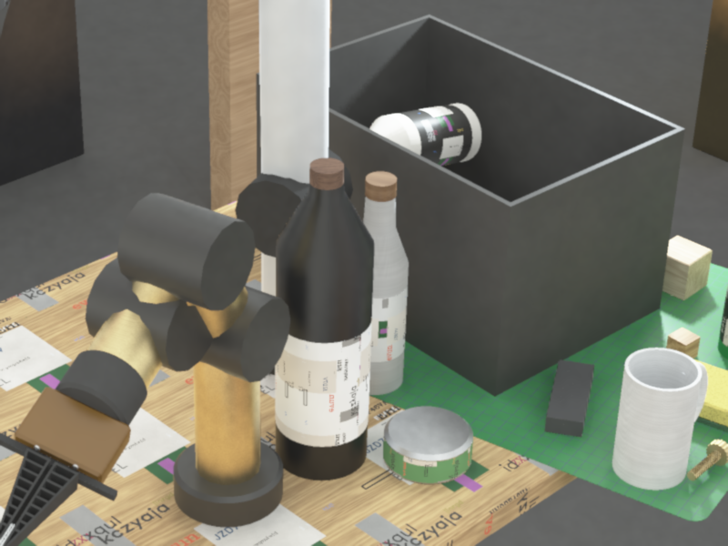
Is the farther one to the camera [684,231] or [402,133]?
[684,231]

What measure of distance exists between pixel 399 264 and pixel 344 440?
0.615 feet

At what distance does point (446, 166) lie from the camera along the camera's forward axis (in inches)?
82.51

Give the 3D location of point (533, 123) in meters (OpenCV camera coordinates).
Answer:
(0.190, -0.168, 1.957)

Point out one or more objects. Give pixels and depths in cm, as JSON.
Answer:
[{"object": "bottle", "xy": [324, 330], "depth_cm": 155.1}]

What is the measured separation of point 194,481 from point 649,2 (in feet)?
12.54

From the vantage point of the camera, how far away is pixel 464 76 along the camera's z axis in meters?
2.02

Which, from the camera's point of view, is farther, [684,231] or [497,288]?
[684,231]

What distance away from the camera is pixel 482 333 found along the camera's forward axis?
5.717 ft

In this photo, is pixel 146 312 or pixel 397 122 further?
pixel 397 122

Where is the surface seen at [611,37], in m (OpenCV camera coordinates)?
(0.697, -0.661, 4.902)

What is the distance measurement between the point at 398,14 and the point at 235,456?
356.7cm

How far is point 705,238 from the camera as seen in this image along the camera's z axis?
12.954ft

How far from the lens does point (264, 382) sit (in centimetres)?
177.2

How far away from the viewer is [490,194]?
166.7 centimetres

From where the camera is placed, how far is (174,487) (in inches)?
62.84

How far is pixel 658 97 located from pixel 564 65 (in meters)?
0.29

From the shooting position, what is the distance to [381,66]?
200.8 centimetres
